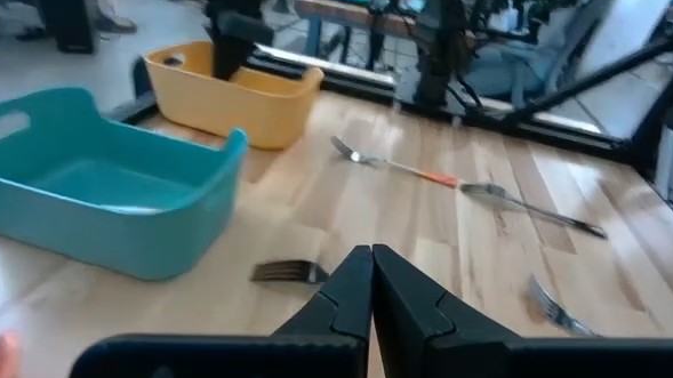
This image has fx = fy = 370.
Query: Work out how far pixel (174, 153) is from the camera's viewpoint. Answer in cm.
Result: 35.8 centimetres
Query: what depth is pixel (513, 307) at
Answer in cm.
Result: 31.2 centimetres
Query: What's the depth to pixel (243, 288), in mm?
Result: 284 millimetres
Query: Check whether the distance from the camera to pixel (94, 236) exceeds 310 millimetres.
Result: no
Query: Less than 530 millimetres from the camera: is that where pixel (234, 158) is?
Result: yes
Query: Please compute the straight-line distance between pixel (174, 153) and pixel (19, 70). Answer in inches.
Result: 120.6 inches
